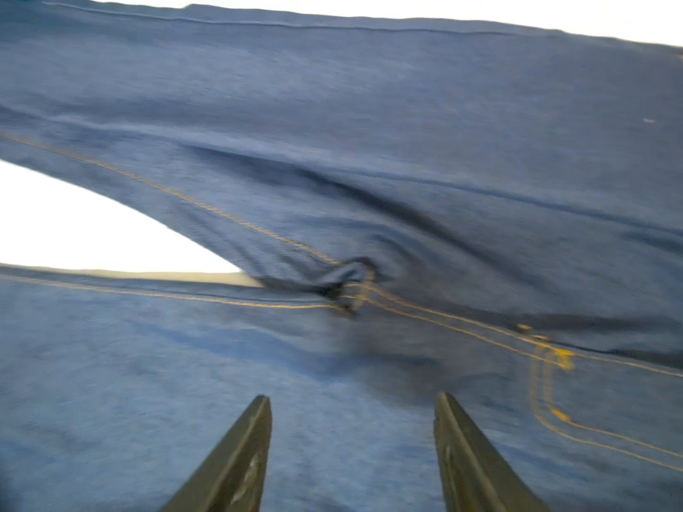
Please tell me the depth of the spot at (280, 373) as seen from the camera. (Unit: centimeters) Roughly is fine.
Somewhere near 17 cm.

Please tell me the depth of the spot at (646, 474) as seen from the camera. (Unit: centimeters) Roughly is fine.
Somewhere near 14 cm.

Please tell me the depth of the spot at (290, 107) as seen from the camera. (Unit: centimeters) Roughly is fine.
Somewhere near 19 cm.

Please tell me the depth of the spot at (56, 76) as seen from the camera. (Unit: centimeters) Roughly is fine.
Somewhere near 21 cm.

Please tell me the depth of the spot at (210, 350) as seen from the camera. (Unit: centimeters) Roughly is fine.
Somewhere near 18 cm.

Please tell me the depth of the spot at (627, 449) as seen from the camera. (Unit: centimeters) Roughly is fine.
Somewhere near 14 cm.

